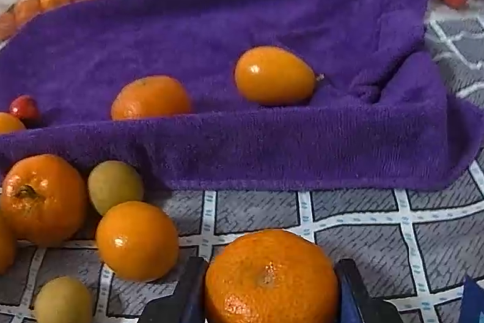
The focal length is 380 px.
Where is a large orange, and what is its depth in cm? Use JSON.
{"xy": [272, 284], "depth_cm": 9.3}
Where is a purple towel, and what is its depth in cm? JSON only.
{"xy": [381, 122], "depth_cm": 14.5}
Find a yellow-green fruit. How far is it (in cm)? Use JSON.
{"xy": [62, 309], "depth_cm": 11.7}
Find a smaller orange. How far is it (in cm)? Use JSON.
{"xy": [136, 237], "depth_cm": 12.9}
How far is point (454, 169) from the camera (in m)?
0.16
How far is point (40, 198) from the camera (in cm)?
13.7
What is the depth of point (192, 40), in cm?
27.3
